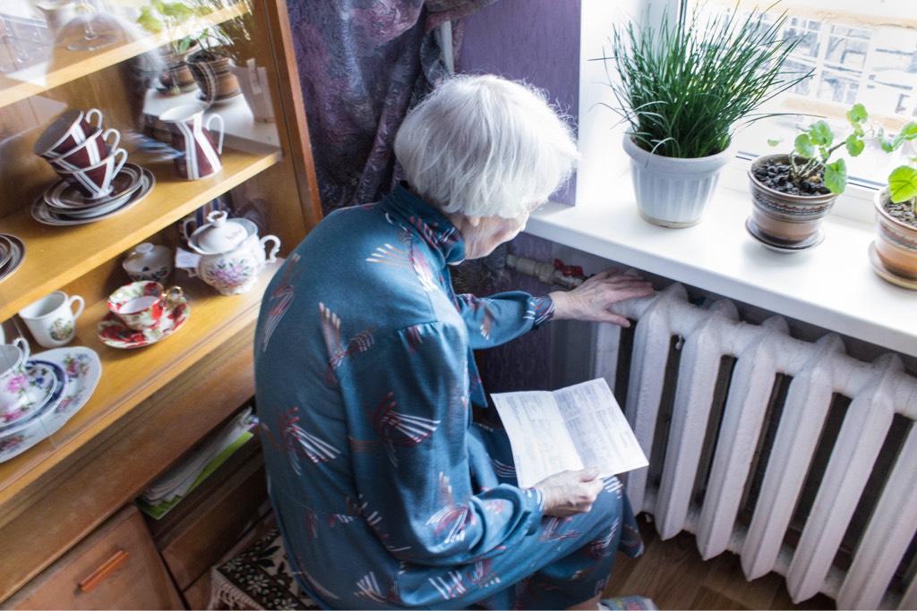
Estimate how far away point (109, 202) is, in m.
1.258
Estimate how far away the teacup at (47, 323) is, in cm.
133.9
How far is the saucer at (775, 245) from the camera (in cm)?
128.5
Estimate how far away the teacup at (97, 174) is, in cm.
126.5
